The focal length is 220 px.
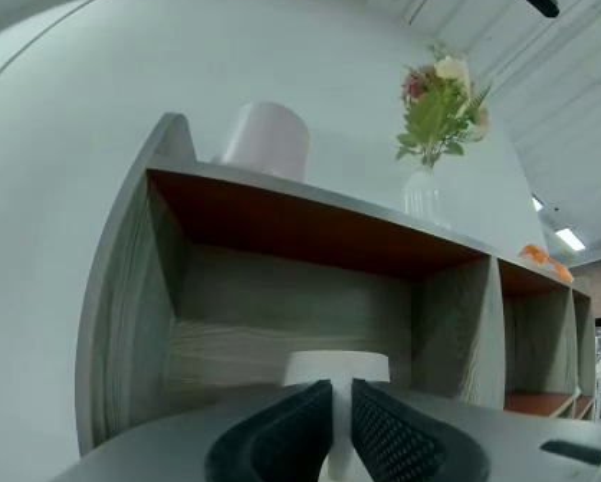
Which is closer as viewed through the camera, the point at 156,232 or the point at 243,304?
the point at 156,232

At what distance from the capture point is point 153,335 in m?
0.167

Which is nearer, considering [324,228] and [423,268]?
[324,228]

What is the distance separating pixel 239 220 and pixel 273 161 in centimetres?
5.6

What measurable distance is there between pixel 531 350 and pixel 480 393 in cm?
32.0

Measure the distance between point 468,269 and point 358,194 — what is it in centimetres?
19.8

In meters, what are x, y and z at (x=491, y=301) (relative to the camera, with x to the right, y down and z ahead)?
(0.185, 0.056, 0.157)

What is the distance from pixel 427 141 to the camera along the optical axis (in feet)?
0.830

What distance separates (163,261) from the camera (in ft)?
0.596

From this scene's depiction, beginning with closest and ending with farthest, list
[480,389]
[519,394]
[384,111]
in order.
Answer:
1. [480,389]
2. [519,394]
3. [384,111]

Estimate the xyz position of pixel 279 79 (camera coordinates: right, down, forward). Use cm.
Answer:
(-5.4, -33.2, 41.0)

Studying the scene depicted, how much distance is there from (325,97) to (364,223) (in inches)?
15.16

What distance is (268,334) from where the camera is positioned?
228 millimetres

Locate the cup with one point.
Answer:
(337,369)

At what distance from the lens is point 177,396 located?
18.4 centimetres

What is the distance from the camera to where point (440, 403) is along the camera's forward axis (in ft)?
0.200

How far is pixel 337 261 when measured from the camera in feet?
0.821

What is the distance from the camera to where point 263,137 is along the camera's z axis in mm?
176
